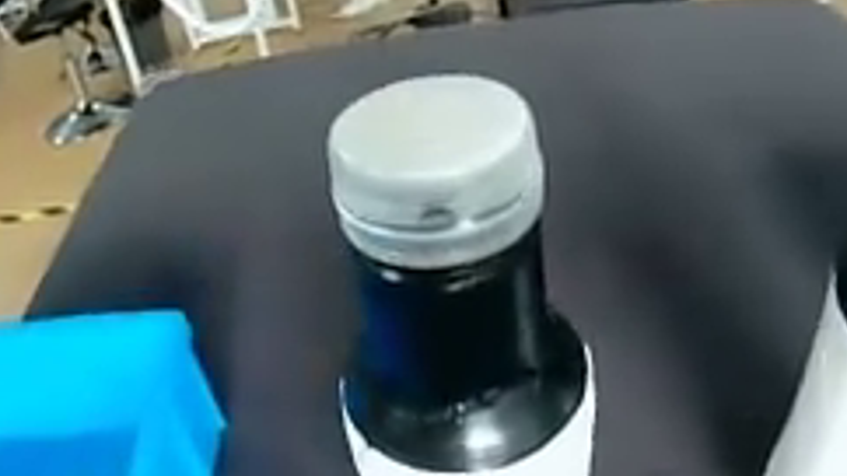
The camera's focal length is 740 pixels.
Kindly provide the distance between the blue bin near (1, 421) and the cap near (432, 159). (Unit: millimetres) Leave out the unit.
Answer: 312
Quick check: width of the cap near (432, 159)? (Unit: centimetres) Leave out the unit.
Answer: 3.8
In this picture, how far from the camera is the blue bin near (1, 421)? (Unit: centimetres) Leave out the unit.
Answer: 32.7
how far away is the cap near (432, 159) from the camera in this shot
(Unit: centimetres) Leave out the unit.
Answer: 12.8
